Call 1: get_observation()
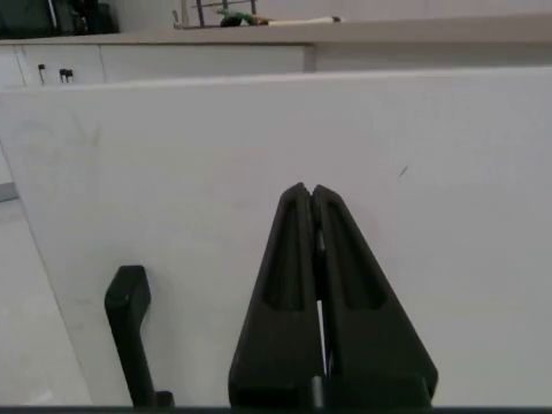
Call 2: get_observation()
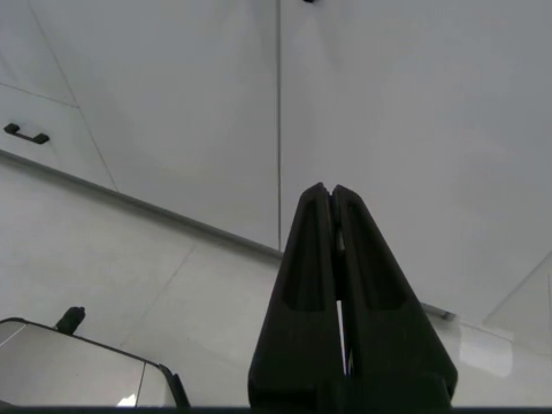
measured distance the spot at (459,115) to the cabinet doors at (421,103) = 42 mm
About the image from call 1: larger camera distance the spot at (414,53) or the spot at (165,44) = The spot at (165,44)
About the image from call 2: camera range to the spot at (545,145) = 373 mm
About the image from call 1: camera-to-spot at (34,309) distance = 1211 mm
